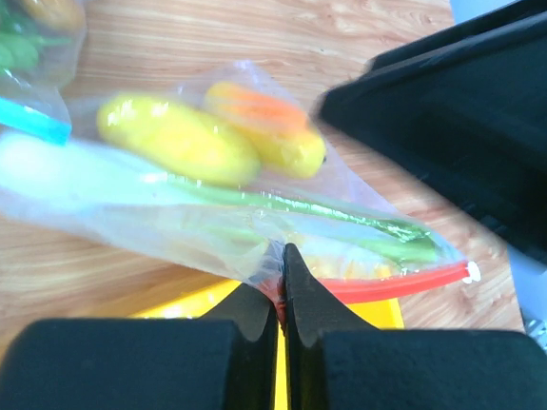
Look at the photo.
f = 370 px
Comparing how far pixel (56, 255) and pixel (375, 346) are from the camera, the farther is pixel (56, 255).
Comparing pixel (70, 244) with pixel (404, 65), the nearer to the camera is pixel (404, 65).
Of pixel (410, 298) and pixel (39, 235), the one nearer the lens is pixel (39, 235).
